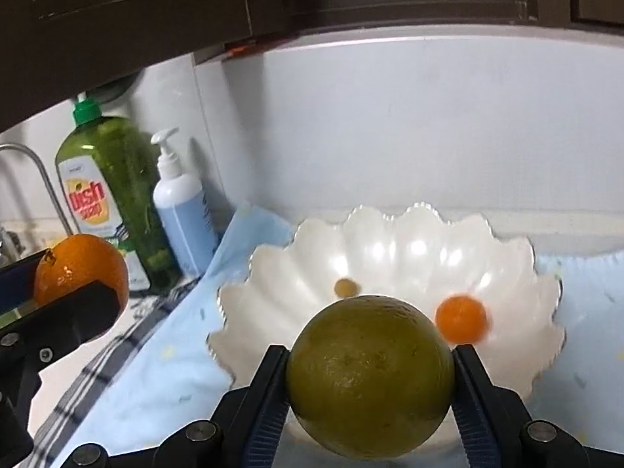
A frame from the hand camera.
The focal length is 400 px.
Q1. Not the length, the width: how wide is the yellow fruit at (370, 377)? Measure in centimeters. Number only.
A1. 4.4

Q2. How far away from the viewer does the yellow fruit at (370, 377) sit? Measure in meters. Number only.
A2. 0.092

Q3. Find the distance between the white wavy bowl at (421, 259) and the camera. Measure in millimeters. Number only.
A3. 422

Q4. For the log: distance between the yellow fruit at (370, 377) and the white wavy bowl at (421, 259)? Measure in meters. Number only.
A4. 0.334

